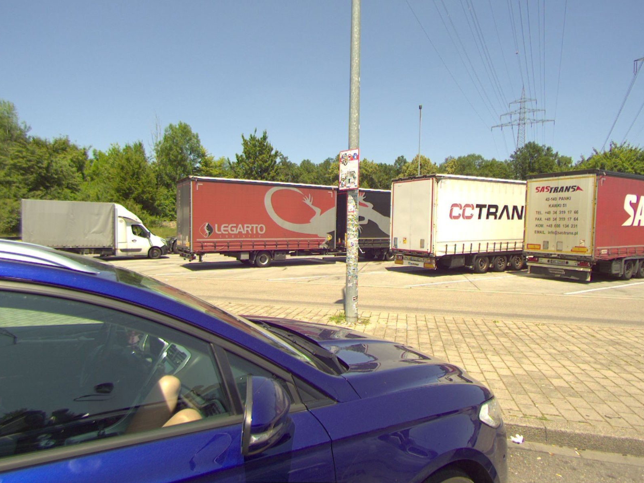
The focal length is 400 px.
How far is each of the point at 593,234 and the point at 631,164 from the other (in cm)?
2977

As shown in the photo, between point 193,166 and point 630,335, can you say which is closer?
point 630,335

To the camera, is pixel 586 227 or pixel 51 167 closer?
pixel 586 227

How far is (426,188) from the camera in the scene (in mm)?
16298

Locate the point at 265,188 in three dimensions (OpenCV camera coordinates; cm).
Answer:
(-275, -244, 1895)

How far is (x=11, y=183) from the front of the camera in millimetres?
33723

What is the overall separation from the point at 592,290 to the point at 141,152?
42.8 m

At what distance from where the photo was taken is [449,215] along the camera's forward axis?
16.6 metres

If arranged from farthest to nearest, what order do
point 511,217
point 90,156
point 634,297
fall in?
point 90,156
point 511,217
point 634,297

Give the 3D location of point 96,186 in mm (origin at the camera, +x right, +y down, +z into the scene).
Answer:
(-22005, -5150, 37526)

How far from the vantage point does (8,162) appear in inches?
1370

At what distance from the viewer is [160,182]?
147 feet

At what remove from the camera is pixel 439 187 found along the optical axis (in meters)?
16.2

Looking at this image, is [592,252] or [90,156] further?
[90,156]

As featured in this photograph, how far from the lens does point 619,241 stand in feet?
52.9

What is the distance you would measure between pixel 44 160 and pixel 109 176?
19.0 feet

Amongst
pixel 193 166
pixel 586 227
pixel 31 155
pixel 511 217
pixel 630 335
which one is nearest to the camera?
pixel 630 335

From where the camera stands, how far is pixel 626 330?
637 centimetres

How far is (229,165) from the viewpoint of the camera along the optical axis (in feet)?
149

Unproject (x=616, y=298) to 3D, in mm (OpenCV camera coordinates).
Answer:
(7956, 1488, 11190)

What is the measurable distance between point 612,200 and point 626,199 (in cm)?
98

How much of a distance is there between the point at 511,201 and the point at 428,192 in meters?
5.60

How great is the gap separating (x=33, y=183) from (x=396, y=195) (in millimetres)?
34295
